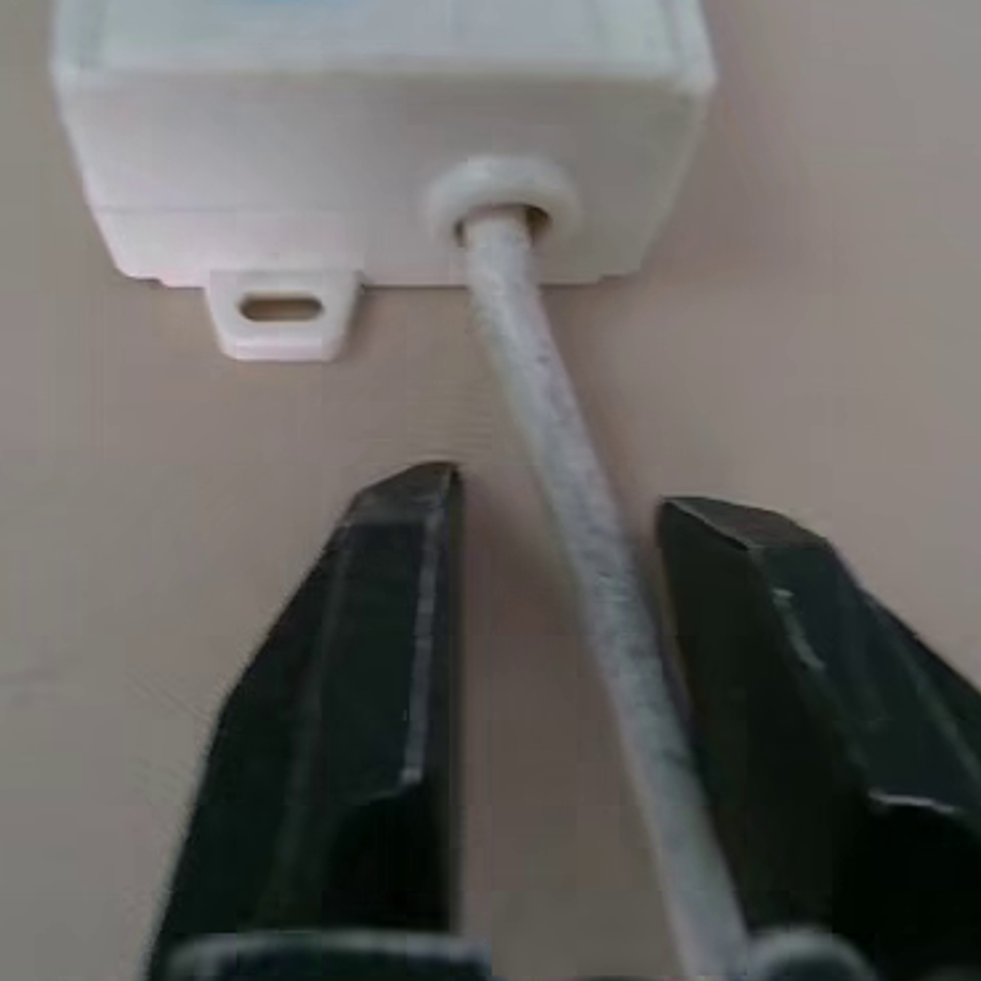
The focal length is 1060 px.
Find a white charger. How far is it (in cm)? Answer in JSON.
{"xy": [365, 17], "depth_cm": 9.5}
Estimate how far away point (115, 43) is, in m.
0.092
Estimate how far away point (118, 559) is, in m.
0.102
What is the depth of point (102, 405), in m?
0.109
